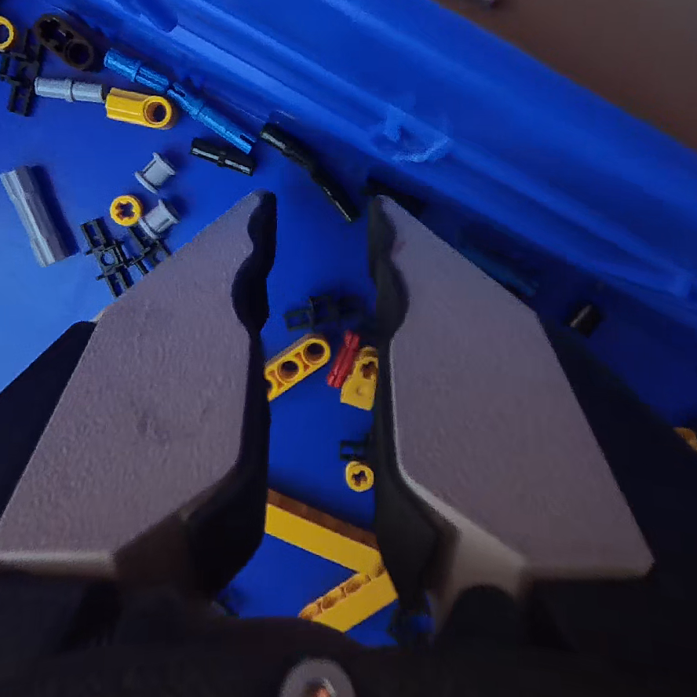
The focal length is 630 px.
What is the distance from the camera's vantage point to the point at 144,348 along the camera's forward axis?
0.090m

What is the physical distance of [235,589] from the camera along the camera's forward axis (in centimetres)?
18.7

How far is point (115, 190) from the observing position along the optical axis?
0.153m

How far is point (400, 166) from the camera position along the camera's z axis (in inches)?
4.75

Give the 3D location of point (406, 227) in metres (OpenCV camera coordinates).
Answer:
(0.011, -0.023, 0.116)

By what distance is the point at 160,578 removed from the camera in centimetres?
6.9

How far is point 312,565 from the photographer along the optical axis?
0.185 metres

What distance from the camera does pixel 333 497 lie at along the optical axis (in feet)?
0.591

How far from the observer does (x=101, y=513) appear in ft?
0.230

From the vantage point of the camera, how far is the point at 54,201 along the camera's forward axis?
15.3 centimetres

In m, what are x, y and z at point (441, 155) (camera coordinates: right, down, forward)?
(0.013, -0.028, 0.087)
